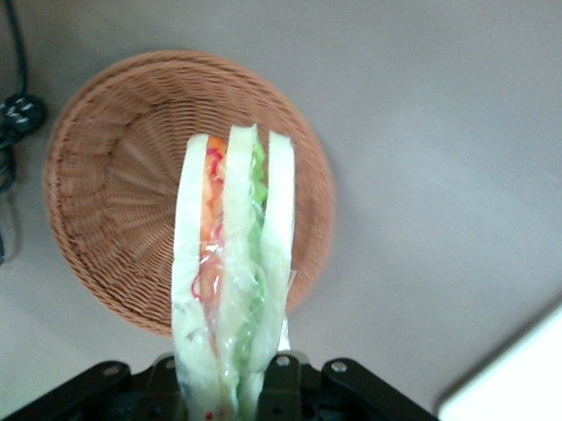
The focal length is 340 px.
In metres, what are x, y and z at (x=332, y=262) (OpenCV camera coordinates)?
(0.056, 0.055, 0.389)

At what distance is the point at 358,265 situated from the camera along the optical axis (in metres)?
0.39

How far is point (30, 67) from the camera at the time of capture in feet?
1.21

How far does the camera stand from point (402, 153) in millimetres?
351

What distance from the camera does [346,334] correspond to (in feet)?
1.35

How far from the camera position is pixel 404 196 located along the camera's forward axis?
1.187 ft

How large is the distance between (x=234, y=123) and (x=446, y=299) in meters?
0.31

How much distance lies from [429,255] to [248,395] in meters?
0.32

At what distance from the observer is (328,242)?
0.33 m

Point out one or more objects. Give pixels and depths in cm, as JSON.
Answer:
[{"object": "basket", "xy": [115, 211], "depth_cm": 38.6}, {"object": "sandwich", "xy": [230, 281], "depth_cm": 11.7}]

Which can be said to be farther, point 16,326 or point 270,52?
point 16,326

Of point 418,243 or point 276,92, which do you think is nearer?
point 276,92

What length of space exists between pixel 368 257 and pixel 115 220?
291 mm

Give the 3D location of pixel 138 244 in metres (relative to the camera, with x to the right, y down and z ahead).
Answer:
(-0.168, 0.034, 0.392)

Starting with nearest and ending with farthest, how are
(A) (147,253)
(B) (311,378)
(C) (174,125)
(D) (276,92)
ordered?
(B) (311,378), (D) (276,92), (C) (174,125), (A) (147,253)

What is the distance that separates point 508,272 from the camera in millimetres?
371

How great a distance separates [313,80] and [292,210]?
0.25 meters

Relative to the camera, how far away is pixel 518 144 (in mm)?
338
